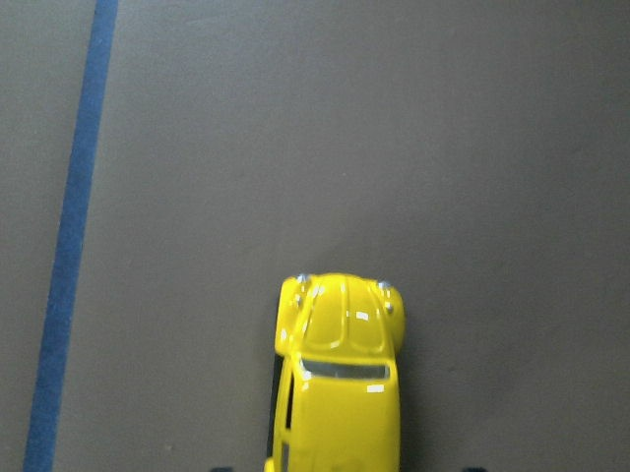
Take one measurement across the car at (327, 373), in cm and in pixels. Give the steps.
Real size: about 4.0 cm
Edges: (279, 371), (398, 376)
Size in pixels = sqrt((398 - 279)^2 + (376 - 371)^2) = 119 px
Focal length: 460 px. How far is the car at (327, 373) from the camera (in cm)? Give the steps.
Depth = focal length * real size / size in pixels = 460 * 4.0 / 119 = 15.5 cm
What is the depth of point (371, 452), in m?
0.136
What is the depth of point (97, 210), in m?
0.191
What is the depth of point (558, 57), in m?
0.239
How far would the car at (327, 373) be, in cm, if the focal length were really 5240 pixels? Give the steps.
Depth = focal length * real size / size in pixels = 5240 * 4.0 / 119 = 176.1 cm
